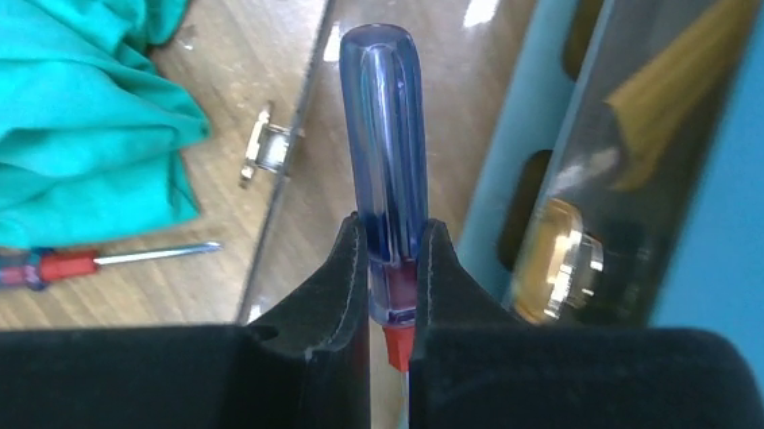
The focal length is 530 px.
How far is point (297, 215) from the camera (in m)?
0.273
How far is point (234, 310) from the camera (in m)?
0.273
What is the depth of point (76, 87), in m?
0.194
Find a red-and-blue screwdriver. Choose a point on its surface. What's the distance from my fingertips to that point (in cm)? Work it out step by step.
Where the fingertips would meet: at (401, 232), depth ≈ 14.9 cm
Red-and-blue screwdriver: at (379, 132), depth ≈ 12.3 cm
Forward = object depth − fingertip depth = 12.3 − 14.9 = -2.6 cm
Right of the fingertips ≈ -0.4 cm
Down from the fingertips ≈ -2.6 cm
Distance = √(forward² + right² + down²) = √((-2.6)² + (-0.4)² + (-2.6)²) = 3.7 cm
